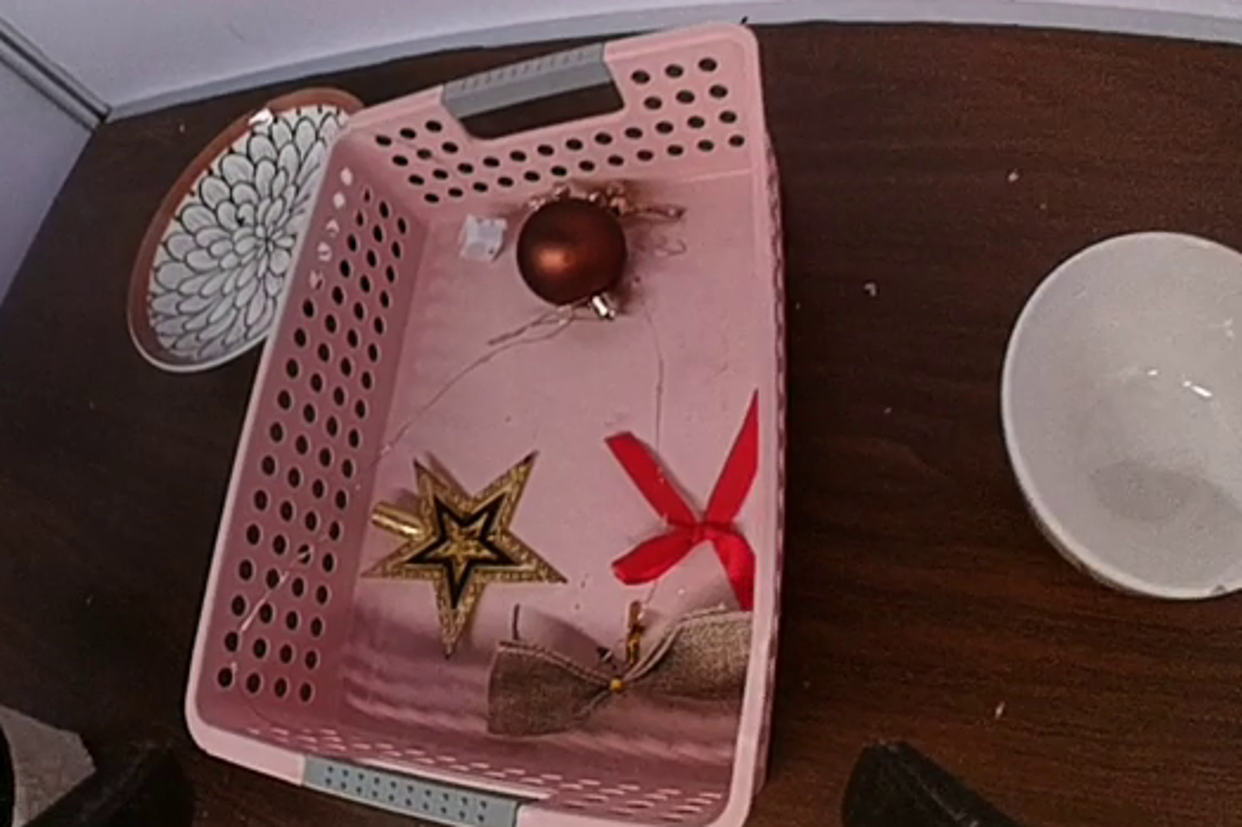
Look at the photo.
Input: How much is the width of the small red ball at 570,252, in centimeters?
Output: 5 centimeters
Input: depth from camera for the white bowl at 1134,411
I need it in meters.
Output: 0.22 meters
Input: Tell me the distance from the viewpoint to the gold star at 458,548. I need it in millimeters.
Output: 343 millimeters
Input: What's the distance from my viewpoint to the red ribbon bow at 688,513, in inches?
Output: 12 inches
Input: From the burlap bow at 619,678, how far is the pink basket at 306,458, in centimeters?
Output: 16 centimeters
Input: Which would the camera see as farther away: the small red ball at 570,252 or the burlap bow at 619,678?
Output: the small red ball
